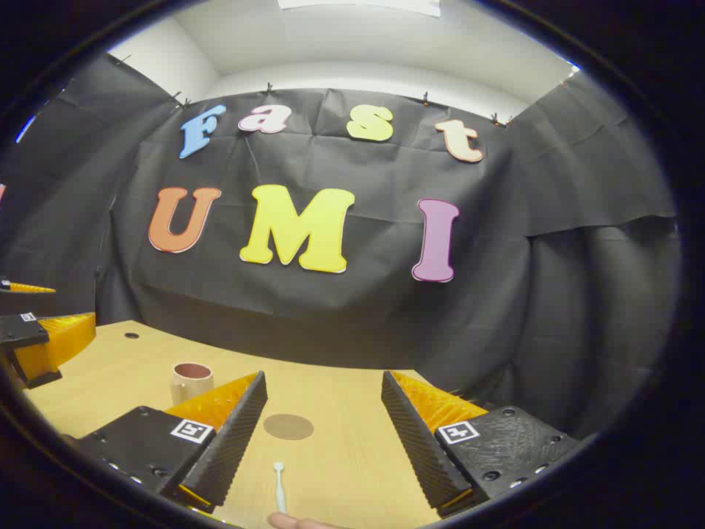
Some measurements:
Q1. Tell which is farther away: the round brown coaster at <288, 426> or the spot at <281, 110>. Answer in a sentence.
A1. In this photo, of the round brown coaster at <288, 426> and the spot at <281, 110>, the more distant one is the spot at <281, 110>.

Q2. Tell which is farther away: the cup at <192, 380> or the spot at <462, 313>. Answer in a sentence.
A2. In this photo, of the cup at <192, 380> and the spot at <462, 313>, the more distant one is the spot at <462, 313>.

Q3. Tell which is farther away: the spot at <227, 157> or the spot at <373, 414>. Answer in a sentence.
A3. In this photo, of the spot at <227, 157> and the spot at <373, 414>, the more distant one is the spot at <227, 157>.

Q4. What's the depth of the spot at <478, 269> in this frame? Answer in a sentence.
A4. The camera sees the spot at <478, 269> at a depth of 717 mm.

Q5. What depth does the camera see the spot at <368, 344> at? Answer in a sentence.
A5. Looking through the camera, the spot at <368, 344> is about 708 mm away.

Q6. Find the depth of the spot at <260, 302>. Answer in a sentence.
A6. The spot at <260, 302> sits 681 mm from the camera.

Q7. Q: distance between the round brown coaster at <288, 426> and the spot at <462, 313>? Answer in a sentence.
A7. A straight line from the round brown coaster at <288, 426> to the spot at <462, 313> would be 637 mm long.

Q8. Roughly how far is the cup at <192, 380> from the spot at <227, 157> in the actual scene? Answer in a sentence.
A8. The straight-line distance between the cup at <192, 380> and the spot at <227, 157> is 896 mm.

